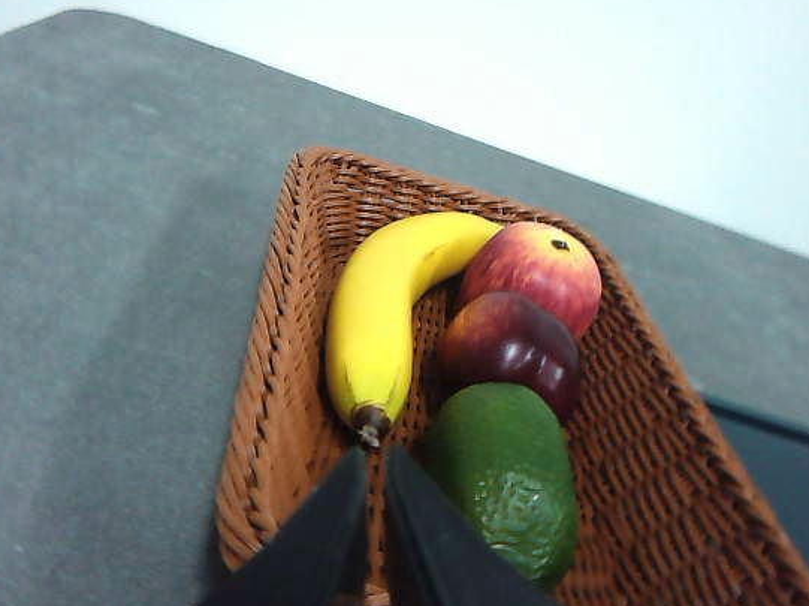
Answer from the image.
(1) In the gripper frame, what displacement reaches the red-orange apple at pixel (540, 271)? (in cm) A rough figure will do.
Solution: In the end effector's own frame, reaching the red-orange apple at pixel (540, 271) takes a move of 8 centimetres right, 3 centimetres down and 21 centimetres forward.
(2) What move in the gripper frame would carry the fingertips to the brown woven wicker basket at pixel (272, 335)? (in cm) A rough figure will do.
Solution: Measured from the fingertips in the gripper's own frame, the brown woven wicker basket at pixel (272, 335) lies 4 centimetres left, 2 centimetres down and 11 centimetres forward.
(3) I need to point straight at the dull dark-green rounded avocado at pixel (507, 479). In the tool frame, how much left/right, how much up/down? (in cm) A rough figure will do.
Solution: Move the gripper 4 centimetres right and 6 centimetres down.
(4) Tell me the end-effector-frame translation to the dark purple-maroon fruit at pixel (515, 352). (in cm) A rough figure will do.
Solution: In the tool frame, the offset from the fingertips to the dark purple-maroon fruit at pixel (515, 352) is 6 centimetres right, 5 centimetres down and 16 centimetres forward.
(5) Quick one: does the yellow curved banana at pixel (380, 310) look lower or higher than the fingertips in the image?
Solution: In the image, the yellow curved banana at pixel (380, 310) appears higher than the fingertips.
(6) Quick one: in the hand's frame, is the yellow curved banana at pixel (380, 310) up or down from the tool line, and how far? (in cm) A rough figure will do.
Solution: The TCP, moving up or down in the tool frame to center on the yellow curved banana at pixel (380, 310), needs to go 3 centimetres down.
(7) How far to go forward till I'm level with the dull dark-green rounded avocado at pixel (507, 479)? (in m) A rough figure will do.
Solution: Estimated 0.08 metres.
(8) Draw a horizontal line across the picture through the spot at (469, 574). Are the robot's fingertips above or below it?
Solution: The robot's fingertips appear above the spot at (469, 574) in the picture.
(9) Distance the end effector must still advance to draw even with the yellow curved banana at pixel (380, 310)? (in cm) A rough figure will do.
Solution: Estimated 17 centimetres.
